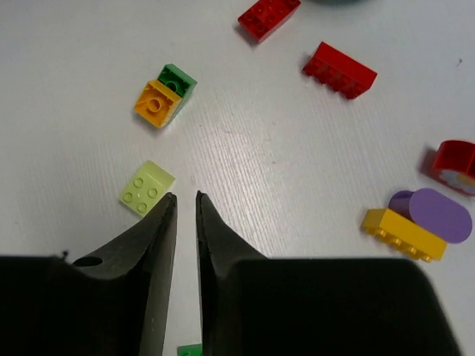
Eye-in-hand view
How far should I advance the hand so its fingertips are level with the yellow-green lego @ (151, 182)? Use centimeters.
~10 centimeters

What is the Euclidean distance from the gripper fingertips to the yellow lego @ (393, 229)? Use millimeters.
~243 millimeters

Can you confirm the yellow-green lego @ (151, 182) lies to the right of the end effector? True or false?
False

